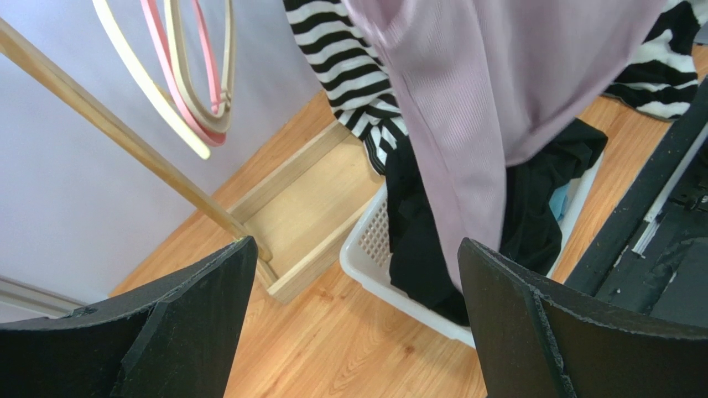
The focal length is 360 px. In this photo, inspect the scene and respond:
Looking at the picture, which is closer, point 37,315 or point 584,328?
point 584,328

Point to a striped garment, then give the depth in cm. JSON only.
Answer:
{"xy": [341, 58], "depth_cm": 63.1}

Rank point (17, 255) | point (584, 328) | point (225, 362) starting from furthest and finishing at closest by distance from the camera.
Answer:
point (17, 255) → point (225, 362) → point (584, 328)

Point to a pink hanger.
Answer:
(163, 55)

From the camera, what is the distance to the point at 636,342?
5.4 cm

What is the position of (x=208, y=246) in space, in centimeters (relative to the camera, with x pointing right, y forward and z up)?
(-32.2, 76.8, -9.5)

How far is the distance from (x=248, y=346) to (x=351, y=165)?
397mm

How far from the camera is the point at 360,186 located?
71.8 centimetres

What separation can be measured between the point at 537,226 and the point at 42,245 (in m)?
0.835

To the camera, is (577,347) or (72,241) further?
(72,241)

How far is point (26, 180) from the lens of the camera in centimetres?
59.8

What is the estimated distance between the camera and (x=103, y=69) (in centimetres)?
60.4

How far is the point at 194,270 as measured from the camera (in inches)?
4.15

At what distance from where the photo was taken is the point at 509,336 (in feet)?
0.324

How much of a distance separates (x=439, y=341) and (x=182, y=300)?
49.9 cm

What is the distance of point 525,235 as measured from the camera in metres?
0.427

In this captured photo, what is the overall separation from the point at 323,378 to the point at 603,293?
1.375 ft

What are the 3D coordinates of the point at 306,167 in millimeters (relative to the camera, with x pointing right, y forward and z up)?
(-114, 784, 76)

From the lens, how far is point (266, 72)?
811 mm
